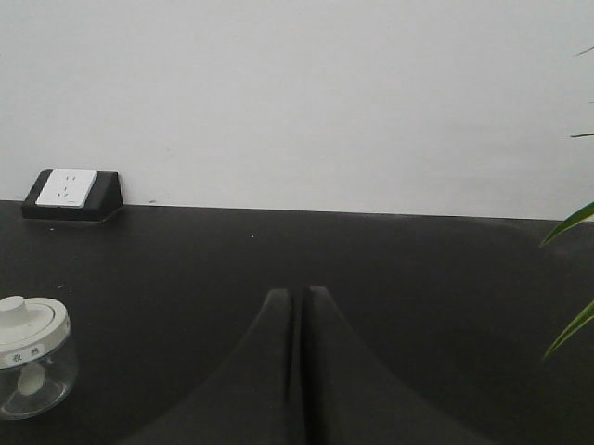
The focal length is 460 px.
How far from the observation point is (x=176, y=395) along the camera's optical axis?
44.0cm

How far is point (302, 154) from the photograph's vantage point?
0.841m

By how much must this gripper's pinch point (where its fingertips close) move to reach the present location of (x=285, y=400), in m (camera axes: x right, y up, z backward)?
(-0.002, -0.002, 0.045)

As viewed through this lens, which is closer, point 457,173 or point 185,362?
point 185,362

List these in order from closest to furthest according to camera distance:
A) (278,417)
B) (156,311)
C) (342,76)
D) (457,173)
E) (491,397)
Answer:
(278,417) → (491,397) → (156,311) → (342,76) → (457,173)

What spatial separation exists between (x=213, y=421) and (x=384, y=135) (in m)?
0.787

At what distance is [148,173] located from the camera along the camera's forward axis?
881 mm

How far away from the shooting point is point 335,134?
82.3 centimetres

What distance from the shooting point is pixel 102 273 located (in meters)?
0.653

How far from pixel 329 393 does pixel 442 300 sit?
560 millimetres

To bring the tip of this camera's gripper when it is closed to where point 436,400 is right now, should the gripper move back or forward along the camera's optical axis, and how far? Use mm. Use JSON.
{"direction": "forward", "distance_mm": 318}

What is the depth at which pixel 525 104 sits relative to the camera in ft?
2.567

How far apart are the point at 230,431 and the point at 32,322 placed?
1.362 feet

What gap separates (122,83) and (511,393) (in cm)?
74.7

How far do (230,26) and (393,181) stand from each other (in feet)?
1.284

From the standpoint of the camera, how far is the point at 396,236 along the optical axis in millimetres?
772

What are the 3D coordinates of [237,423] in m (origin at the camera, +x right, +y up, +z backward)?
(-0.008, -0.030, -0.063)

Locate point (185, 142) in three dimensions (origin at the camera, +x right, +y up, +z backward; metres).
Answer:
(-0.208, 0.120, -0.850)

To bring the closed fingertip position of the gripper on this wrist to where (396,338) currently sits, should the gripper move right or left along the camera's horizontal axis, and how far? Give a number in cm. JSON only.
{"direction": "right", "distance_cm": 11.2}

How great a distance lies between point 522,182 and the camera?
835mm

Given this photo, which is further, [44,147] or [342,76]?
[44,147]

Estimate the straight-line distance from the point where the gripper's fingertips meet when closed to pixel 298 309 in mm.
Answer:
463

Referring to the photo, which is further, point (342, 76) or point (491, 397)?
point (342, 76)

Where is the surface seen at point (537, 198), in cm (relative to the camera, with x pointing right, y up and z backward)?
(43.6, 1.5, -84.5)

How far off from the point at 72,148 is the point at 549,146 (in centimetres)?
86.4

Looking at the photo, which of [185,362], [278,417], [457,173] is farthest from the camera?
[457,173]

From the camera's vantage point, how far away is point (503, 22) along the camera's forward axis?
2.408 ft
